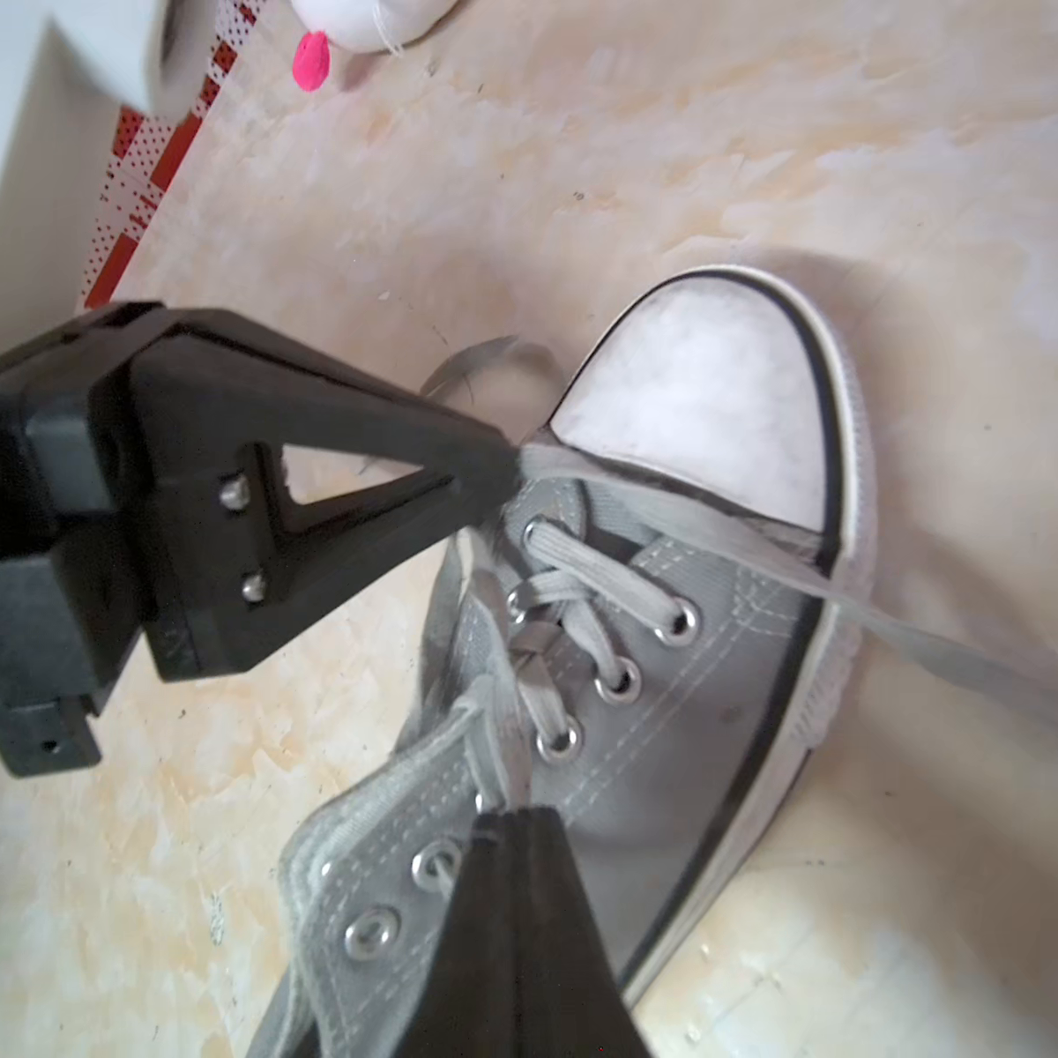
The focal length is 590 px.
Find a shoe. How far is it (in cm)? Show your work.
Location: (648, 614)
Edge pixels: (289, 969), (868, 438)
Apparent span = √((868 − 289)² + (969 − 438)²) = 786 px
Physical span ≈ 15.2 cm
Distance = focal length × physical span / apparent span = 590 × 15.2 / 786 = 11.4 cm
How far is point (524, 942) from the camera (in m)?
0.071
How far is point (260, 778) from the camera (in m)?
0.232
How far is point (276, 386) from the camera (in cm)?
11.9
